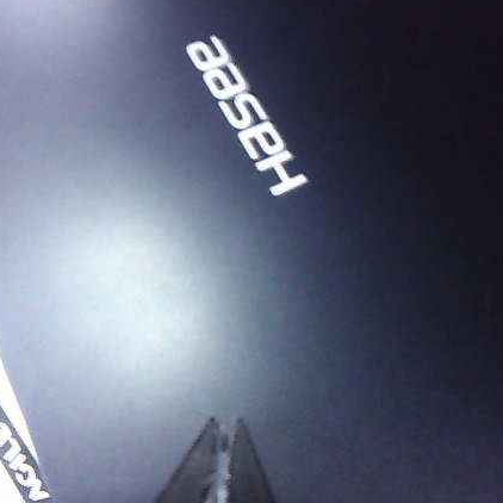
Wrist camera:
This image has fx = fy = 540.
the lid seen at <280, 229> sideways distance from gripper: 9 mm right
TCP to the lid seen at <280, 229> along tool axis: 116 mm
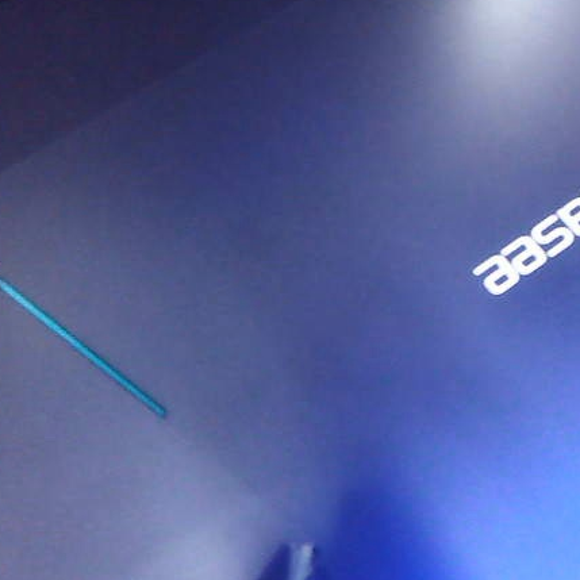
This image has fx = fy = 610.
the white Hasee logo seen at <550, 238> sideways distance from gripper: 61 mm right
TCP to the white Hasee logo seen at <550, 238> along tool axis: 92 mm
